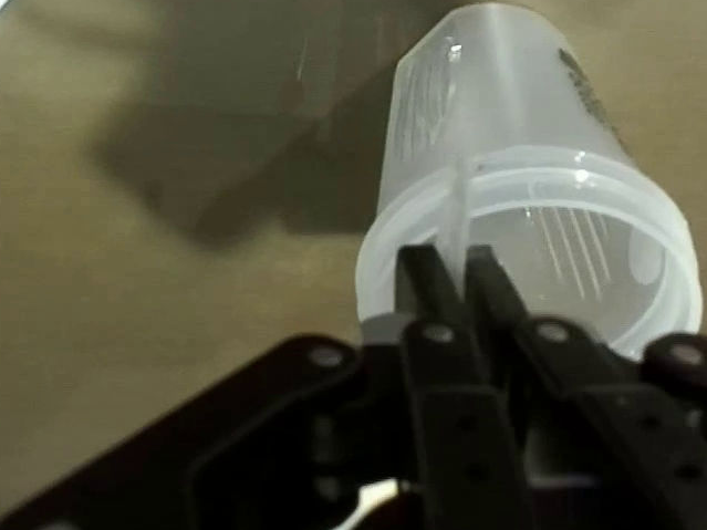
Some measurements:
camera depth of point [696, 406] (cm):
11.8
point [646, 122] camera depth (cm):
32.9
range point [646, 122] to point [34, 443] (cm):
39.6
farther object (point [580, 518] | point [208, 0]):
point [208, 0]
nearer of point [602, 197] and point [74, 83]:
point [602, 197]
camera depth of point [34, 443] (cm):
50.1
